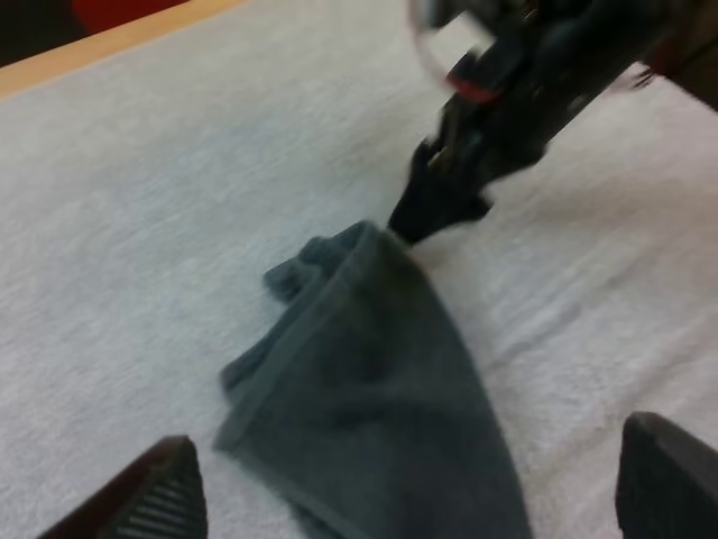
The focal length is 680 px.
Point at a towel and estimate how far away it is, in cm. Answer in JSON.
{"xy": [370, 417], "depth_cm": 38.7}
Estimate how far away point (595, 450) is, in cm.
40.8
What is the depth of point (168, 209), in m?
0.481
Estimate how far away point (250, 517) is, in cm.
36.6
